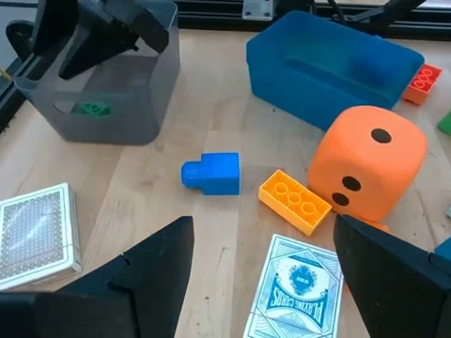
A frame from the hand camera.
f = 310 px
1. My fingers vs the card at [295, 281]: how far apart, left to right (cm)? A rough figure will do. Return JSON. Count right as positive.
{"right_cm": 4}
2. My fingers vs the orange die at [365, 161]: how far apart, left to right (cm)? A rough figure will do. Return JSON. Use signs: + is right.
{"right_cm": 10}
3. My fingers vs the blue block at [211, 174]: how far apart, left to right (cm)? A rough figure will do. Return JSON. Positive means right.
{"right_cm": -3}
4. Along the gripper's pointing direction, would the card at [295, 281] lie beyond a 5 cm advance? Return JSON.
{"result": true}
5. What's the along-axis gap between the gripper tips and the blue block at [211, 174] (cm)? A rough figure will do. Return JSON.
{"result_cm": 18}
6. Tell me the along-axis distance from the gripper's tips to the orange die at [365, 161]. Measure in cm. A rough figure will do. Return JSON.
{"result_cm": 14}
